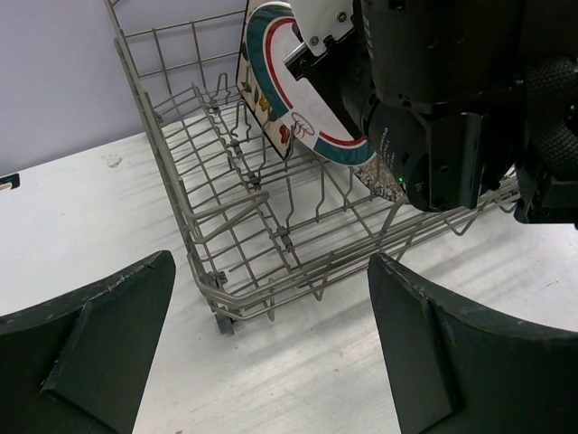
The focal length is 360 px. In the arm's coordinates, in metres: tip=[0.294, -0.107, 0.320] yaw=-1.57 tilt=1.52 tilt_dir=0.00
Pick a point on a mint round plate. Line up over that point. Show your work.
Mint round plate: at (272, 40)
Spot straight below the gripper: (276, 398)
Gap right in the image ≈ -0.008 m
Gap up in the image ≈ 0.323 m
Image right, in the arm's axes = (cos(yaw), sin(yaw)) = (cos(-1.57), sin(-1.57)) = (0.001, -1.000)
Image up, in the arm's axes = (-sin(yaw), cos(yaw)) = (1.000, 0.001)
Move = gap right × image right + gap up × image up = -0.008 × (0.001, -1.000) + 0.323 × (1.000, 0.001) = (0.323, 0.008) m
New position = tip + move = (0.294, -0.107) + (0.323, 0.008) = (0.617, -0.099) m
Length of the move = √(0.323² + 0.008²) = 0.323 m
Lined up to begin with (within 0.02 m)? 0.323 ≥ 0.02, so no
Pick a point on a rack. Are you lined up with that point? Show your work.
Rack: at (275, 230)
Spot straight below the gripper: (276, 398)
Gap right in the image ≈ -0.004 m
Gap up in the image ≈ 0.220 m
Image right, in the arm's axes = (cos(yaw), sin(yaw)) = (cos(-1.57), sin(-1.57)) = (0.001, -1.000)
Image up, in the arm's axes = (-sin(yaw), cos(yaw)) = (1.000, 0.001)
Move = gap right × image right + gap up × image up = -0.004 × (0.001, -1.000) + 0.220 × (1.000, 0.001) = (0.220, 0.004) m
New position = tip + move = (0.294, -0.107) + (0.220, 0.004) = (0.514, -0.103) m
Length of the move = √(0.220² + 0.004²) = 0.220 m
Lined up (within 0.02 m)? 0.220 ≥ 0.02, so no
